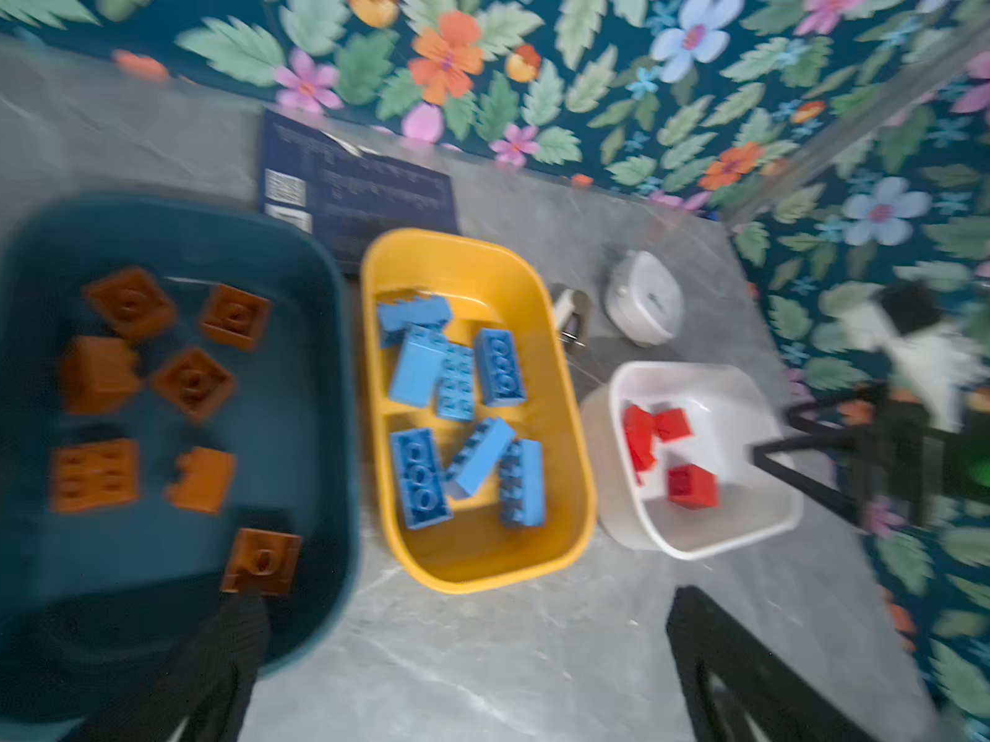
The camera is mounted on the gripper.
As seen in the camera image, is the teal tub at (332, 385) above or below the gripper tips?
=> Above.
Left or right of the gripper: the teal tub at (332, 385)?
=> left
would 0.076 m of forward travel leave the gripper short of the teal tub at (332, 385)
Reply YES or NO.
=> YES.
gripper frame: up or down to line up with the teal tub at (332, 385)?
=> down
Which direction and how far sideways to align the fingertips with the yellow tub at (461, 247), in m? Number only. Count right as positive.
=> -0.015
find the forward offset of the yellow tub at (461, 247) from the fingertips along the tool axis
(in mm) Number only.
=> 287
